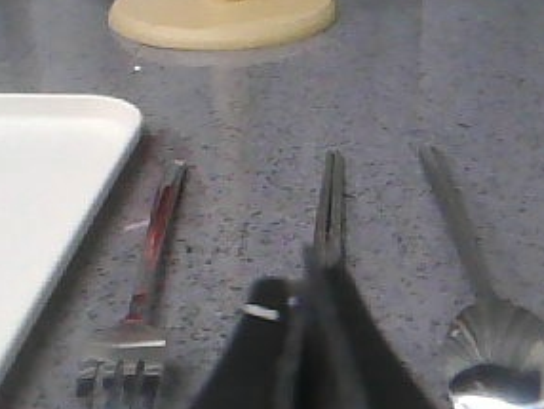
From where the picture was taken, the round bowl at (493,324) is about 289mm away.
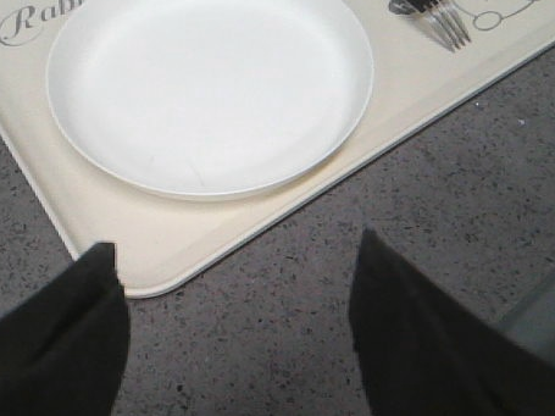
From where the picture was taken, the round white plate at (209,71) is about 348mm away.
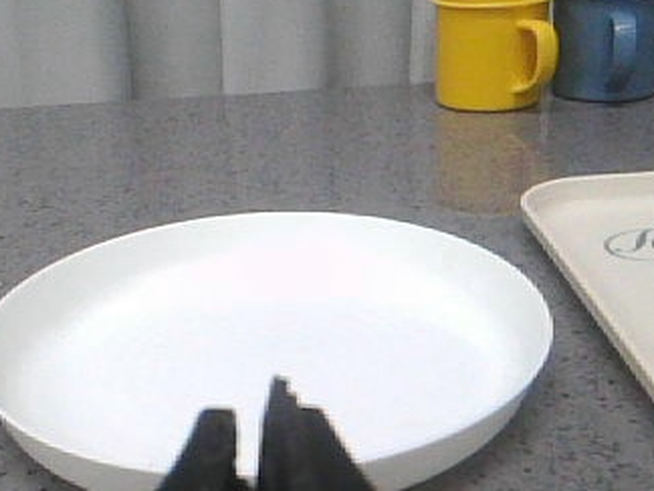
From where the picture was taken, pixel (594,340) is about 343mm away.
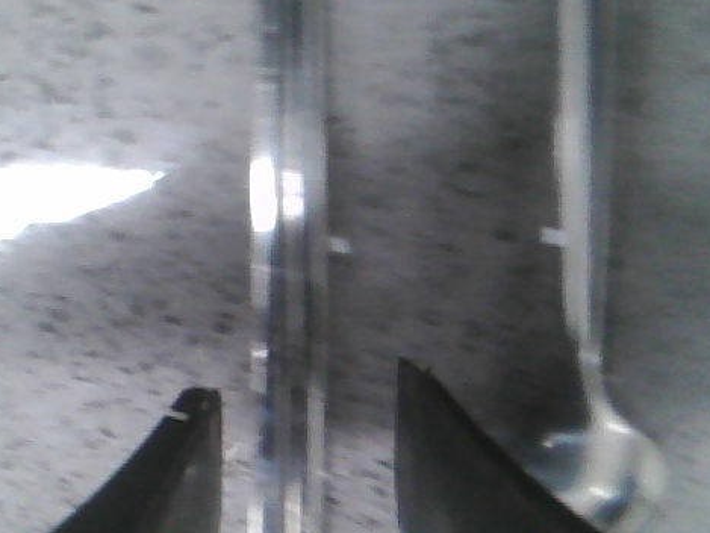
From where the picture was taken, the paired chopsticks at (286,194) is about 132mm away.
